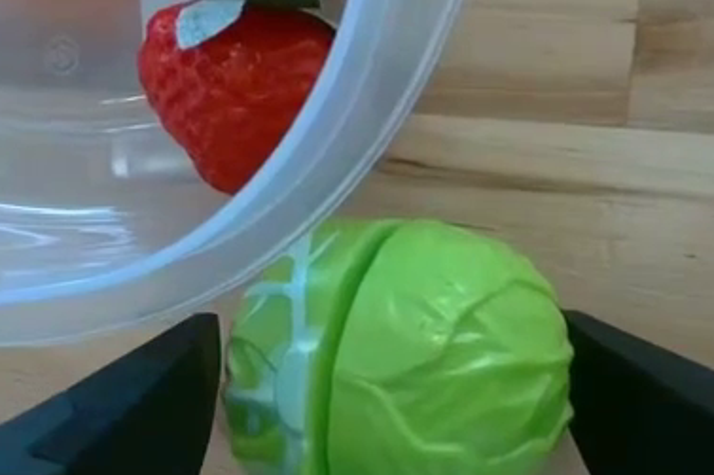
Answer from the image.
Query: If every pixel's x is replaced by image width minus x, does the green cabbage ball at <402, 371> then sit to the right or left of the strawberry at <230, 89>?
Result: left
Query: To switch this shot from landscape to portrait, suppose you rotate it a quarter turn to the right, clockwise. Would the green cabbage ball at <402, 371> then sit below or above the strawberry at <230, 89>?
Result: below
